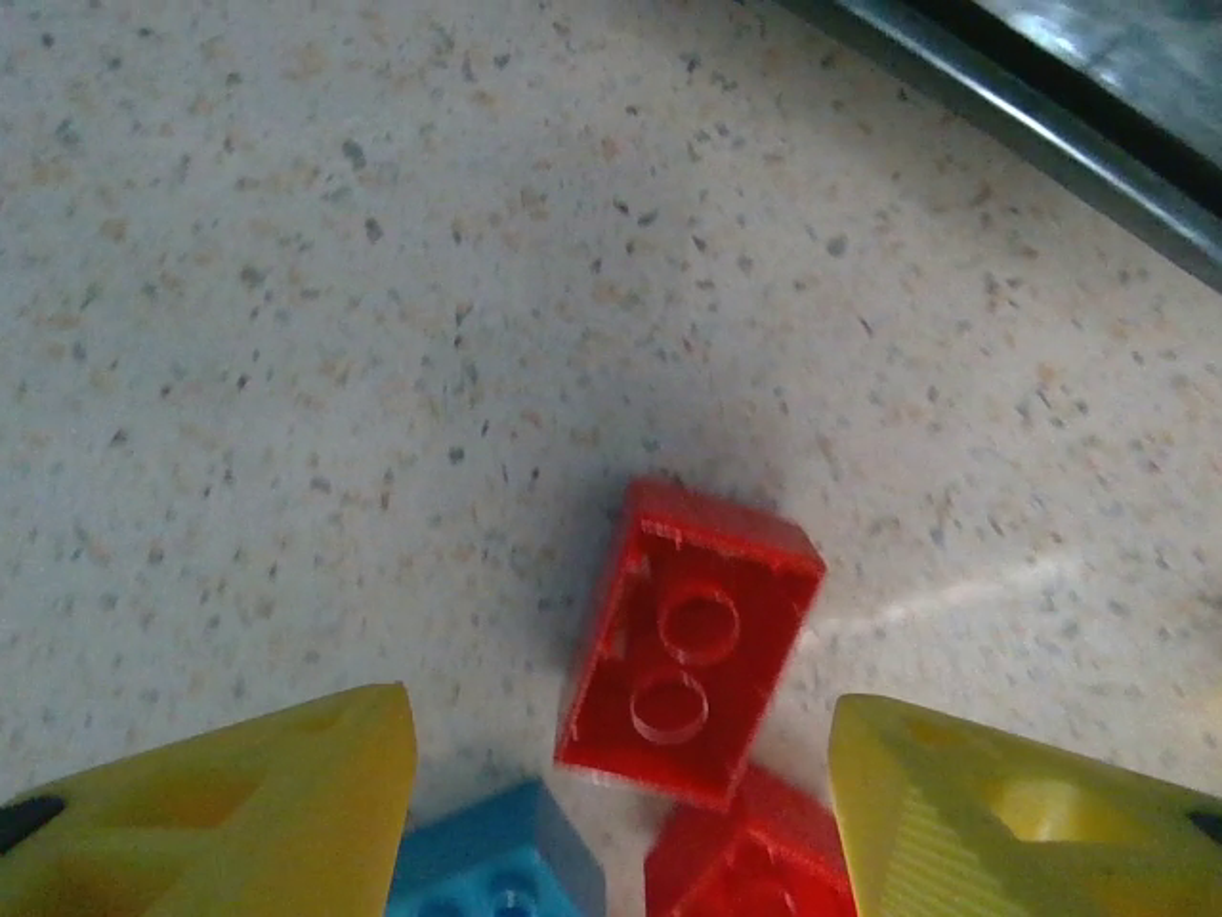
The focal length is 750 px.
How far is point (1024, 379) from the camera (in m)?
0.130
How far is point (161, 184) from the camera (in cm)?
11.9
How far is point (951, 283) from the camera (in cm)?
12.5
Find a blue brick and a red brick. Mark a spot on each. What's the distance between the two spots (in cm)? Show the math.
Blue brick: pixel (489, 860), depth ≈ 13.8 cm
Red brick: pixel (690, 640), depth ≈ 12.0 cm
Difference across the image ≈ 5.8 cm
Depth difference = 13.8 - 12.0 = 1.8 cm
Straight-line distance = √(difference across the image² + depth difference²) = √(5.8² + 1.8²) = 6.1 cm
